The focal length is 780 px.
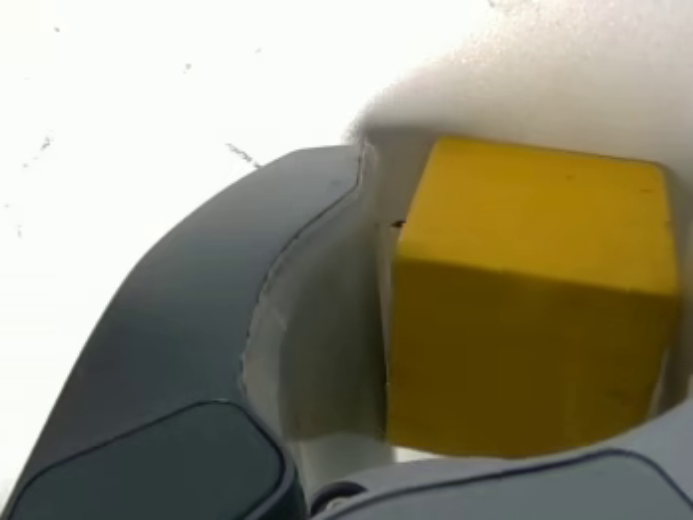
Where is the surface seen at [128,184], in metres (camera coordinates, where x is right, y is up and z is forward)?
(-0.047, 0.017, 0.170)

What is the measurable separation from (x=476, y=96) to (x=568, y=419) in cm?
5.7

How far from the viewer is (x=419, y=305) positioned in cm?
11.6

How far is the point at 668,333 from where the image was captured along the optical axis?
107mm

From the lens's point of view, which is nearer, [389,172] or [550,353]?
[550,353]

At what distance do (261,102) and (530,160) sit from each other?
0.052 meters

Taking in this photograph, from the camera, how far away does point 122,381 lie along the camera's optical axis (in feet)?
0.266

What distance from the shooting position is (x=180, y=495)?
0.227 feet

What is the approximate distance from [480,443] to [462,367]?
15 mm

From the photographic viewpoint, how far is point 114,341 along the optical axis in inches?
3.38

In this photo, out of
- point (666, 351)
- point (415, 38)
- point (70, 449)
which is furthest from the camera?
point (415, 38)

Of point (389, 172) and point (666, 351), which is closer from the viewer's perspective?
point (666, 351)

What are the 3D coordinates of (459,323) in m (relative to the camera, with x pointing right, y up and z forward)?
(0.017, -0.009, 0.115)

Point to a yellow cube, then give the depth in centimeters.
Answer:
(532, 301), 11.0 centimeters

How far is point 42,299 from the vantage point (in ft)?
0.650

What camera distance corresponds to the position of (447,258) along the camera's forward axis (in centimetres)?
11.2

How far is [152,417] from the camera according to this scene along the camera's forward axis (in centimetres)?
7.6
